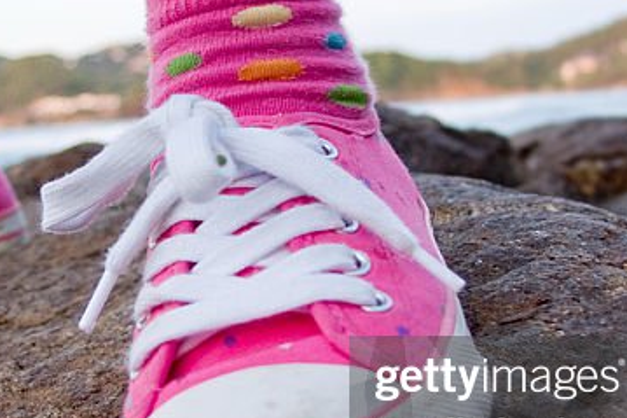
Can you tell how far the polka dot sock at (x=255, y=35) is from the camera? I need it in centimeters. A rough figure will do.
33 cm
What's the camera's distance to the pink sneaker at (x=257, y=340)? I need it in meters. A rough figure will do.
0.28 m
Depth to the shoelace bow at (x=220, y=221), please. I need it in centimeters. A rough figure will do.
31 cm
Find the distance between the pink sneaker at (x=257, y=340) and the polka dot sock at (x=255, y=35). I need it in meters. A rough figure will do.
0.10 m
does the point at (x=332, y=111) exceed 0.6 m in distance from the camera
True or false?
False
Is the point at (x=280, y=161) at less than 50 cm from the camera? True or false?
True
